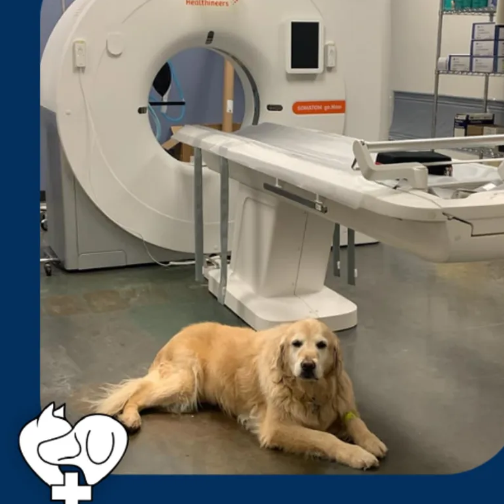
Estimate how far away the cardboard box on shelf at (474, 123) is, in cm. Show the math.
Edges: (453, 125), (494, 124)
Actual size ~ 13.0 cm
Size in the image = sqrt((494 - 453)**2 + (125 - 124)**2) = 41 px
Focal length ~ 980 px
Distance from the camera = focal length * actual size / size in the image = 980 * 13.0 / 41 = 310.7 cm
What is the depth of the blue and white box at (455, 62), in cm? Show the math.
Edges: (437, 63), (470, 63)
Actual size ~ 12.2 cm
Size in the image = 470 - 437 = 33 px
Distance from the camera = focal length * actual size / size in the image = 980 * 12.2 / 33 = 362.3 cm
